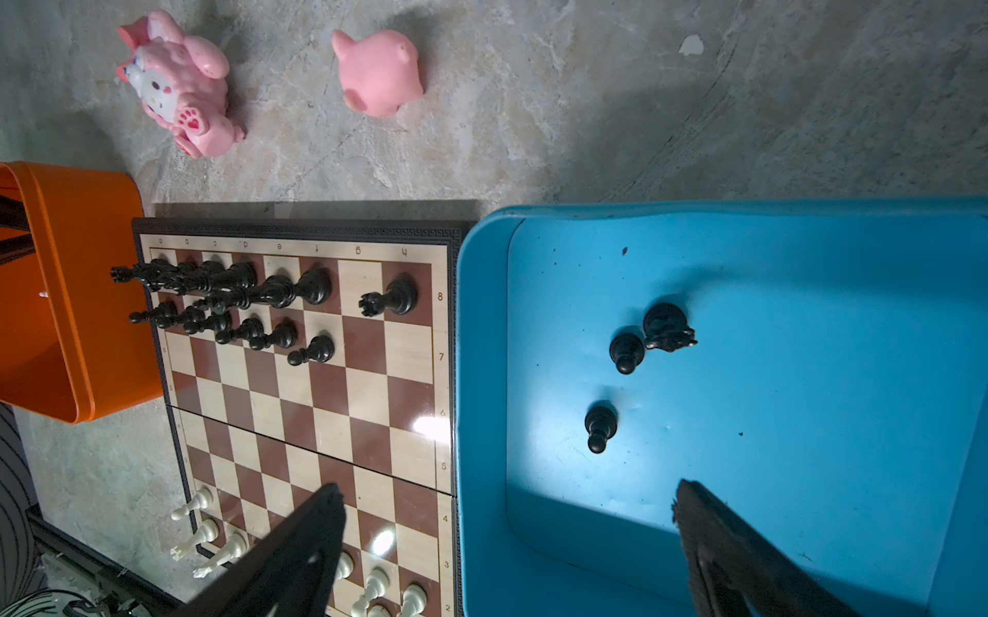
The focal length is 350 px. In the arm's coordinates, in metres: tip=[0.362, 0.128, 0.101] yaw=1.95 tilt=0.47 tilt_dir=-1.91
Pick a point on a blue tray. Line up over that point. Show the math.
Blue tray: at (801, 427)
Going straight down, the gripper lands at: (567, 380)
Gap right in the picture ≈ 0.098 m
Gap up in the picture ≈ -0.007 m
Picture right, in the arm's axes = (cos(yaw), sin(yaw)) = (cos(1.95), sin(1.95)) = (-0.370, 0.929)
Picture up, in the arm's axes = (-sin(yaw), cos(yaw)) = (-0.929, -0.370)
Move = gap right × picture right + gap up × picture up = 0.098 × (-0.370, 0.929) + (-0.007) × (-0.929, -0.370) = (-0.030, 0.094) m
Goal = tip + move = (0.362, 0.128) + (-0.030, 0.094) = (0.332, 0.222) m
Distance to move = √((-0.030)² + 0.094²) = 0.099 m
Lined up to begin with (within 0.02 m)? 0.099 ≥ 0.02, so no
